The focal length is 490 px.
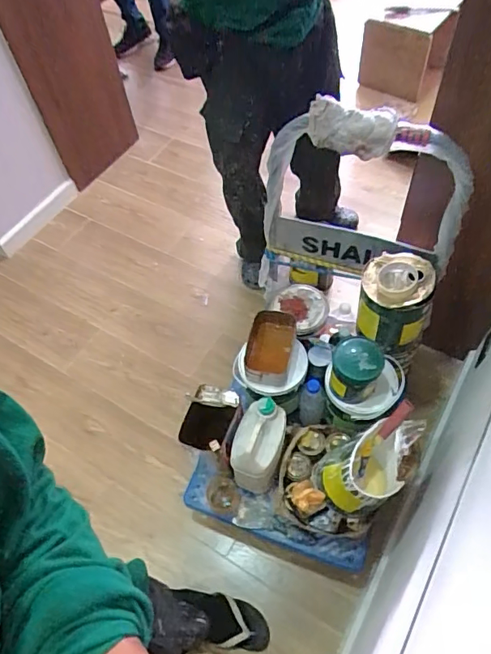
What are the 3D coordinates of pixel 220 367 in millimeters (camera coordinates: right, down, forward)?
(-79, 129, 1573)

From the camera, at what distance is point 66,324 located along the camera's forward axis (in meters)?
1.799

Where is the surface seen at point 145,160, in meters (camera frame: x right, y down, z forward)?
(-0.450, -0.749, 2.201)

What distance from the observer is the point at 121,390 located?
1.585 metres

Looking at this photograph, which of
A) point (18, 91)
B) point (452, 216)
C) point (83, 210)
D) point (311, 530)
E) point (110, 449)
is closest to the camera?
point (452, 216)

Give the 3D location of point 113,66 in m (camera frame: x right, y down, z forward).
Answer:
(-0.541, -1.070, 2.009)

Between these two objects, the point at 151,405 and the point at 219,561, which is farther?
the point at 151,405

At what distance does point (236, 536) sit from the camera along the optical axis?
1325 mm

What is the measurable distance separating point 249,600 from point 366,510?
410 millimetres

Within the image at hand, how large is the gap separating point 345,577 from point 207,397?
605 millimetres

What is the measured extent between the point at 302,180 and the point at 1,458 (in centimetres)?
154.4

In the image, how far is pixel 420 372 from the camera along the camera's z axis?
1.497 meters

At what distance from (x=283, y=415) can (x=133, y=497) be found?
56.8 centimetres

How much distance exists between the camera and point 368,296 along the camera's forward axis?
107.9 cm

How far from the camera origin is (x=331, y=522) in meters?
1.095

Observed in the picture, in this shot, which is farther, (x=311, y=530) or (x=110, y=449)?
(x=110, y=449)

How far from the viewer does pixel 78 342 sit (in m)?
1.722

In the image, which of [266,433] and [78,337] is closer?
[266,433]

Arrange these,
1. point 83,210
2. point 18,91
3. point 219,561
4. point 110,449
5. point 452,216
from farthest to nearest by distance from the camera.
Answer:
point 83,210, point 18,91, point 110,449, point 219,561, point 452,216

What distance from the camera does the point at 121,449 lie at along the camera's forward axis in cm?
148.1

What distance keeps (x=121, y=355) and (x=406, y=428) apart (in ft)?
3.336

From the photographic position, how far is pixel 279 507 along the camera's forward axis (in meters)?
1.180

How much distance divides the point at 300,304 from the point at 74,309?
926 millimetres
